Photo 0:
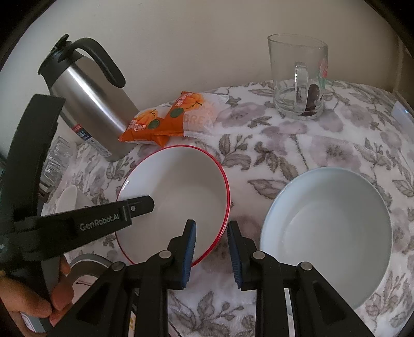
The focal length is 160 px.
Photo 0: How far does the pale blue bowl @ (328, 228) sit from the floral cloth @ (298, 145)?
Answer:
10.6 cm
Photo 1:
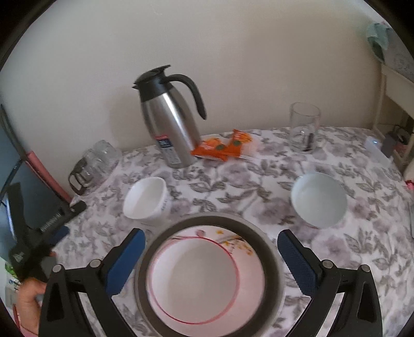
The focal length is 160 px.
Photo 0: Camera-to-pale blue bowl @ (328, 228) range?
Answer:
10.8 cm
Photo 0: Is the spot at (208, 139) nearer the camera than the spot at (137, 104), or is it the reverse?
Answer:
The spot at (208, 139)
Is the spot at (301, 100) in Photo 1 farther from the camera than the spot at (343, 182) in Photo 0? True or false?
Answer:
True
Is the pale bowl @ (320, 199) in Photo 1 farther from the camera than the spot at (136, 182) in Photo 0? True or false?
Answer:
True
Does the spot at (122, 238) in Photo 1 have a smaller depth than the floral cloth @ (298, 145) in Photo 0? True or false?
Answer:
False
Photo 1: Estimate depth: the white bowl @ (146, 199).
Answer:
39.1 cm
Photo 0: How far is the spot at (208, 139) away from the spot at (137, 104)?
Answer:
27.5 cm
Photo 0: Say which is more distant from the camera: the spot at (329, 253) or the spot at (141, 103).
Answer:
The spot at (141, 103)
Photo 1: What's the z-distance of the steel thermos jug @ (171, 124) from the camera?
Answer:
35.3 cm
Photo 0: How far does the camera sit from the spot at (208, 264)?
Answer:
14.4 cm
